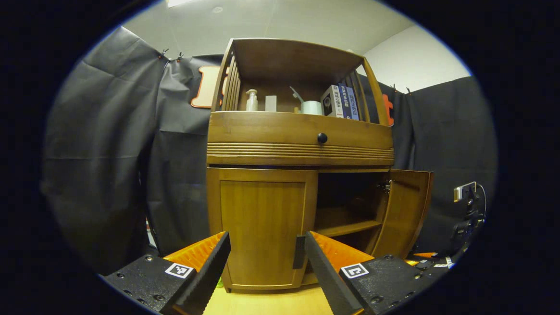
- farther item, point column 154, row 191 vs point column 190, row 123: Point column 190, row 123.
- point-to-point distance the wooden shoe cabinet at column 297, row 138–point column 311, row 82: 24.5 in.
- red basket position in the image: Red basket not visible.
